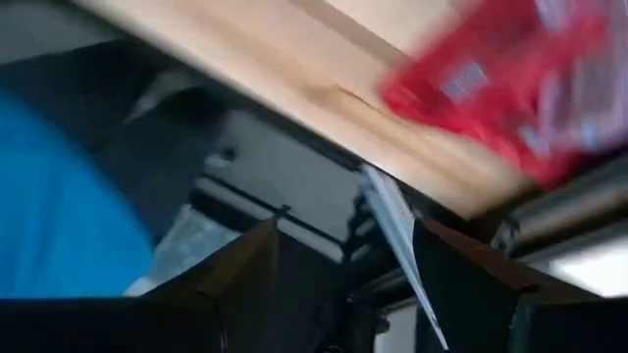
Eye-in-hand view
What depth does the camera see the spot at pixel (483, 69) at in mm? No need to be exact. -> ~182 mm
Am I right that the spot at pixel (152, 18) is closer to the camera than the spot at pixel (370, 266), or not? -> yes
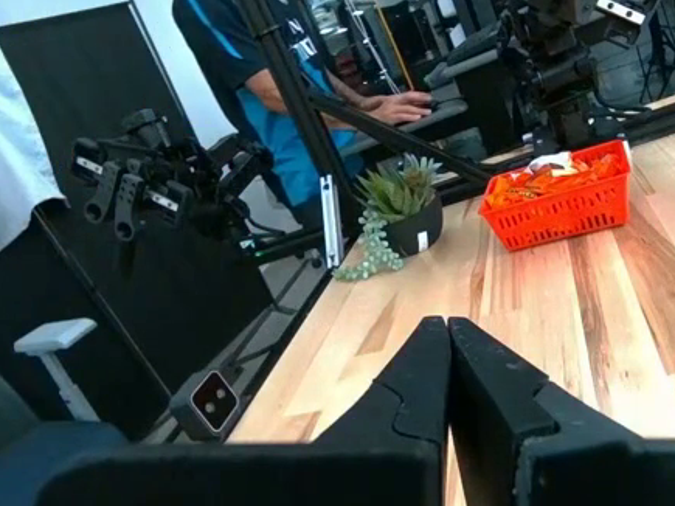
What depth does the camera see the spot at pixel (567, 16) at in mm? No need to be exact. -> ~464 mm
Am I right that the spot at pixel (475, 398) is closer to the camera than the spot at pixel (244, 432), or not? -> yes
